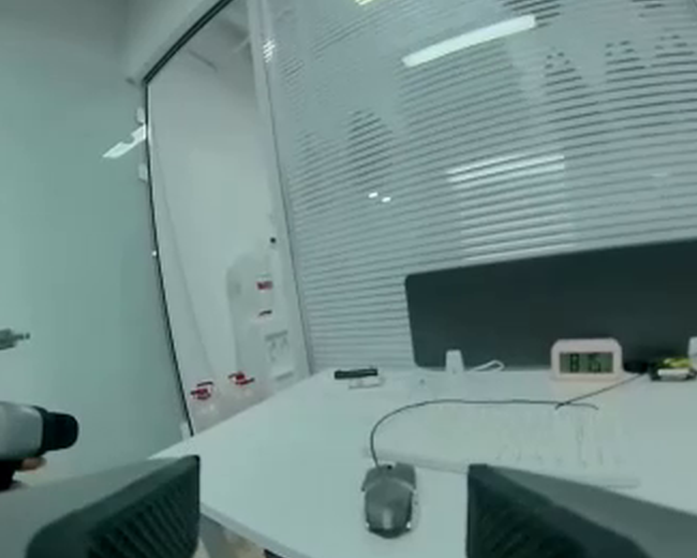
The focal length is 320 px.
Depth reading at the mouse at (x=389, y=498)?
Maybe 288 millimeters.
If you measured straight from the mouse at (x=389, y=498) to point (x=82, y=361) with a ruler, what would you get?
Around 1451 millimeters, point to point.
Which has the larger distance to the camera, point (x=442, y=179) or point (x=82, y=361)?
Point (x=82, y=361) is deeper.
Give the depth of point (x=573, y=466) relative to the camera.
297 millimeters, roughly.
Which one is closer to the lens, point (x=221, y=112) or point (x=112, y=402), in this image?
Point (x=112, y=402), it seems.
